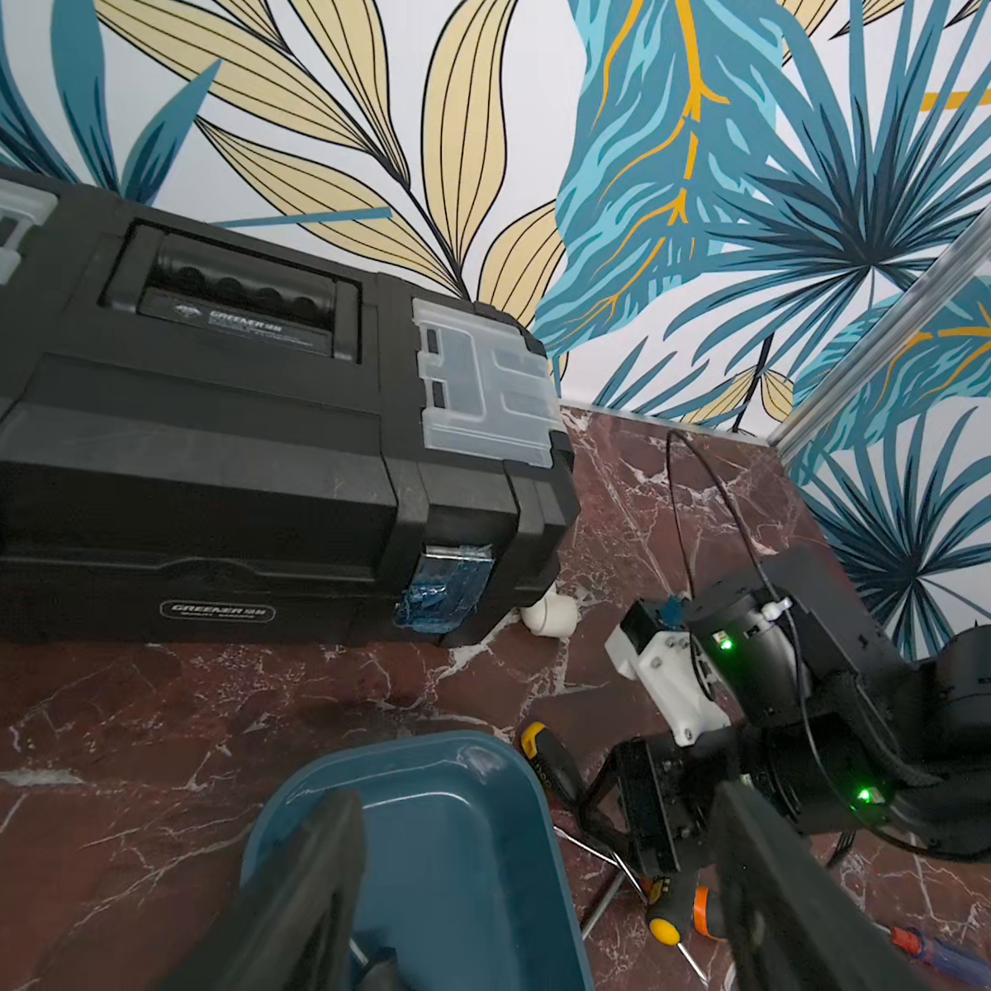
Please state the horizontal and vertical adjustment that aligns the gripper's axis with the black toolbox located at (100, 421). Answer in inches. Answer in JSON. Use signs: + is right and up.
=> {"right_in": -7.3, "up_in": 0.3}
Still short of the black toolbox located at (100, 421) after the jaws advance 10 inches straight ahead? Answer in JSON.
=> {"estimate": false}
